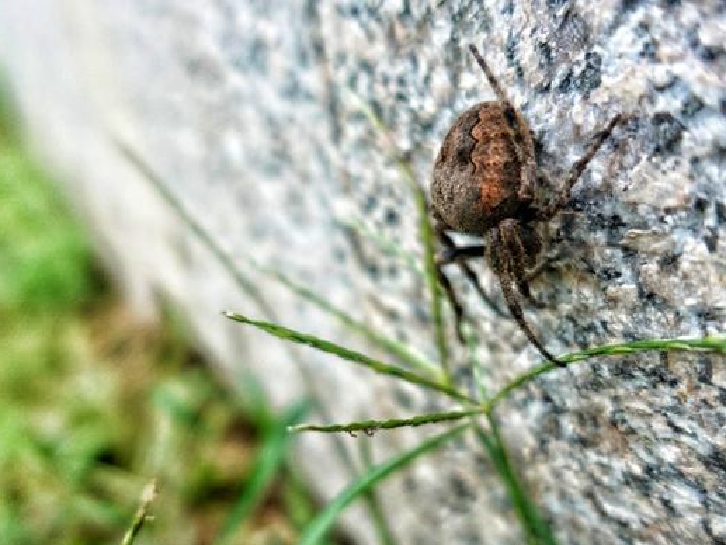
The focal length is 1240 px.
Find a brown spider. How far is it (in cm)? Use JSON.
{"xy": [499, 198], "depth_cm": 13.8}
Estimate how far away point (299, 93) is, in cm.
17.6
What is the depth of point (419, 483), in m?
0.187
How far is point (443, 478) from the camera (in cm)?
17.9
